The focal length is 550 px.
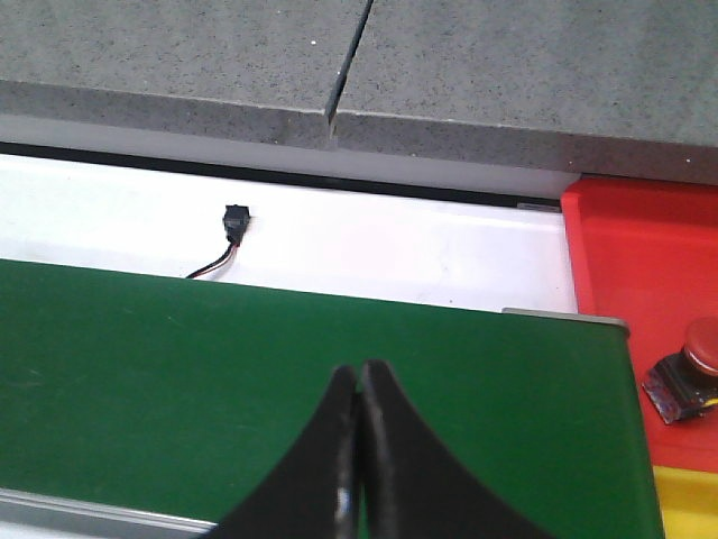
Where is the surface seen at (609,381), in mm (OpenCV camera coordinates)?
(149, 73, 327)

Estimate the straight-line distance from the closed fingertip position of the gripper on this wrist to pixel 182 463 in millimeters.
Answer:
220

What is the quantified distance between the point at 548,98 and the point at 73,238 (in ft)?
1.422

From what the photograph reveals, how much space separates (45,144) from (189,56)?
0.186 m

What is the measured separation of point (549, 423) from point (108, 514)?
0.240m

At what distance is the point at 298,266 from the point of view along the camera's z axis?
1.562 feet

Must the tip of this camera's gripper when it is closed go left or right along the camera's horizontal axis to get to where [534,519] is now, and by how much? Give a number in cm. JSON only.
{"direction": "right", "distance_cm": 8.6}

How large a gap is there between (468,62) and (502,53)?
37 millimetres

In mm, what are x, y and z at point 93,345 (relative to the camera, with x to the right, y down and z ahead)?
(-163, 55, 346)

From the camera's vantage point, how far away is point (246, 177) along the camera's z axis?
553 mm

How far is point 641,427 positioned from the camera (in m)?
0.311

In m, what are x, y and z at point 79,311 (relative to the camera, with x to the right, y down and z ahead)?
(-0.180, 0.036, 0.362)

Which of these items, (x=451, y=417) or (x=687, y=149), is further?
(x=687, y=149)

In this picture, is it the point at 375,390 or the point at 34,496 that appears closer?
the point at 375,390

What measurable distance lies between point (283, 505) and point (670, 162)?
0.472 metres

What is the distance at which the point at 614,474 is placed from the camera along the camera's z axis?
29.2cm

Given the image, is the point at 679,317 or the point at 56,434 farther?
the point at 679,317

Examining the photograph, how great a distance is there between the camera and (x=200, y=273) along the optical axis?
0.458 m

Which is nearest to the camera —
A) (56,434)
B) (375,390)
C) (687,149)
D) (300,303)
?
(375,390)

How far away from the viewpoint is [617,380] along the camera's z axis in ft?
1.075

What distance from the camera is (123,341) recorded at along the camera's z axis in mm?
347

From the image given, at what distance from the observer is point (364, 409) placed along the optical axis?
93mm

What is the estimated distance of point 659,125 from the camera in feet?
1.467

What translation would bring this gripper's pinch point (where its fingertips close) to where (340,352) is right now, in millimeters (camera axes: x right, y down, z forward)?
(-12, 27, 224)

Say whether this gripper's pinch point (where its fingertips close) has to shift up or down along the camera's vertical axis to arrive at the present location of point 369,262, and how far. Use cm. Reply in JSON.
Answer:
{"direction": "up", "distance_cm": 2.7}

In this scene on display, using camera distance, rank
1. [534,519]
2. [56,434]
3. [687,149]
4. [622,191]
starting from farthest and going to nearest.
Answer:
[622,191] → [687,149] → [56,434] → [534,519]

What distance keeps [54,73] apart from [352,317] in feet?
1.206
